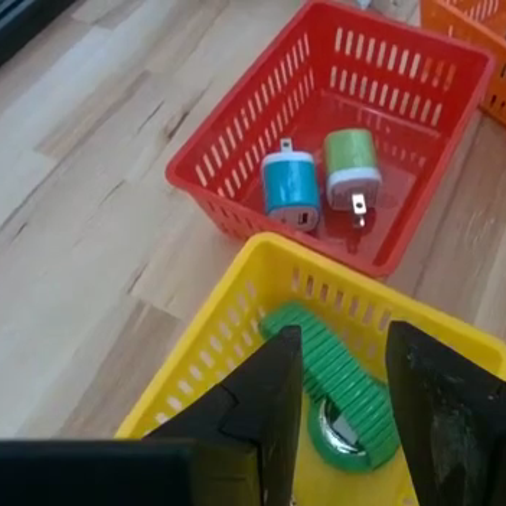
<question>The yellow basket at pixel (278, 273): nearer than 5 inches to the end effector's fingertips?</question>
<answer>yes</answer>
